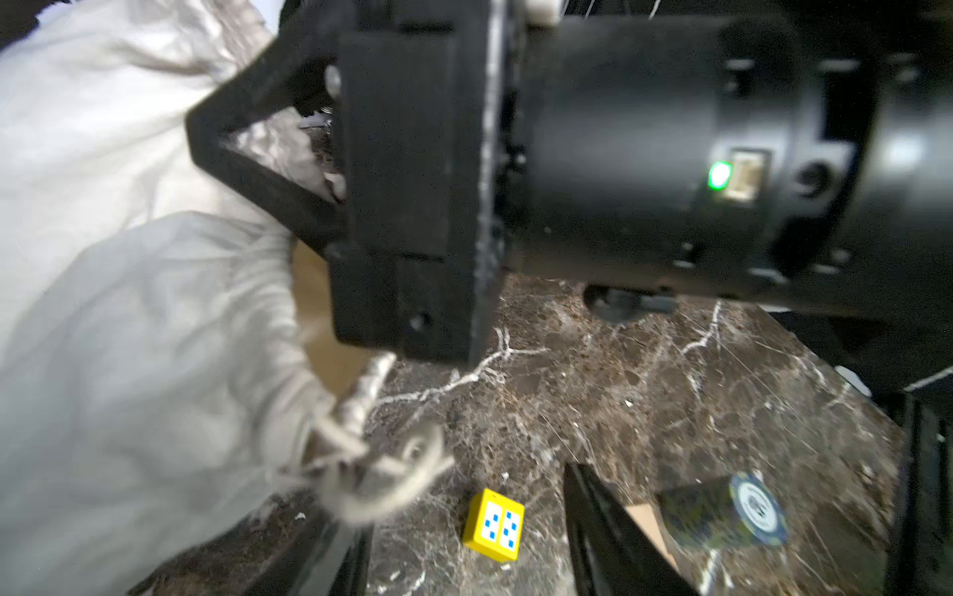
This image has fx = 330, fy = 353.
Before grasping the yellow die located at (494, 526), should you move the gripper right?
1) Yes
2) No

1

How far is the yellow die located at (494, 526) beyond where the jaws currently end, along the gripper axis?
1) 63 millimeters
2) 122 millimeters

1

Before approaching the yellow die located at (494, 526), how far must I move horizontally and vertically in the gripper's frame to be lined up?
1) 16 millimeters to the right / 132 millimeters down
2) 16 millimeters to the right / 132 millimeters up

1

